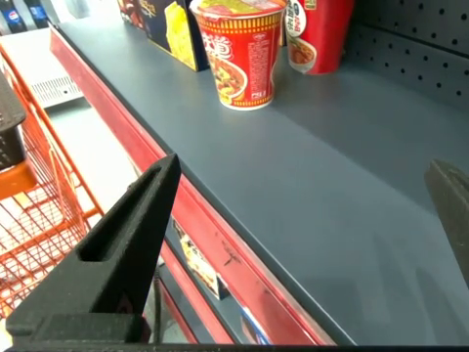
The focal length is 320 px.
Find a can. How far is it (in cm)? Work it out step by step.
Position in the image: (317, 20)
Edge pixels: (287, 37), (345, 37)
Size in the image = 345 - 287 = 58 px
Physical size ≈ 6.6 cm
Depth = focal length · physical size / size in the image = 320 · 6.6 / 58 = 36.4 cm
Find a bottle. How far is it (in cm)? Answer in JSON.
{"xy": [39, 19], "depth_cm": 159.1}
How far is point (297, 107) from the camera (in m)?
0.342
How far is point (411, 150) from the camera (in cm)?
29.4
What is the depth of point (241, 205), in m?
0.249
